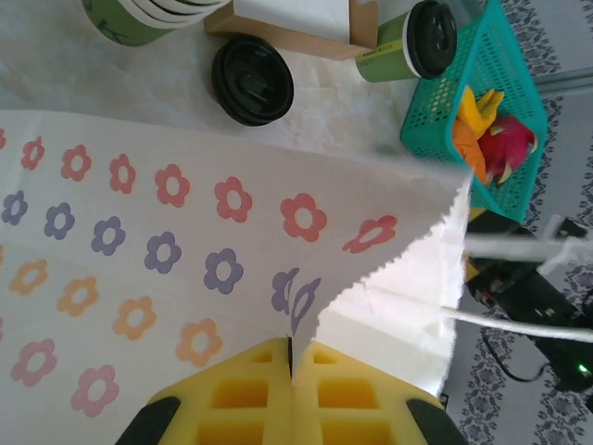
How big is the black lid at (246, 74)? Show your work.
Real size ~ 8.7 cm
Edge pixels: (224, 45), (279, 118)
Size in pixels = sqrt((279 - 224)**2 + (118 - 45)**2) = 91 px
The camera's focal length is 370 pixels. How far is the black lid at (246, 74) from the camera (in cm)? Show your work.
Depth = focal length * real size / size in pixels = 370 * 8.7 / 91 = 35.4 cm
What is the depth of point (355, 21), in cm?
47.2
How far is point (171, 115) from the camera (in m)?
0.358
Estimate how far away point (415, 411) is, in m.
0.060
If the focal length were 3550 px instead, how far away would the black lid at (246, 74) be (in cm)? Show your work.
Depth = focal length * real size / size in pixels = 3550 * 8.7 / 91 = 339.4 cm
